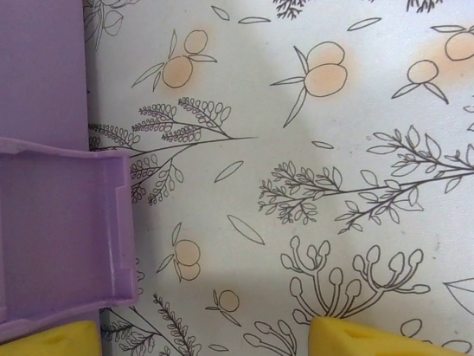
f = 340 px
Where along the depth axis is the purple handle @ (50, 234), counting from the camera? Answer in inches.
~3.8 inches
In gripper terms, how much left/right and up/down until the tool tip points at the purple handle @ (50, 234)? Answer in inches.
1.7 inches left, 1.0 inches up
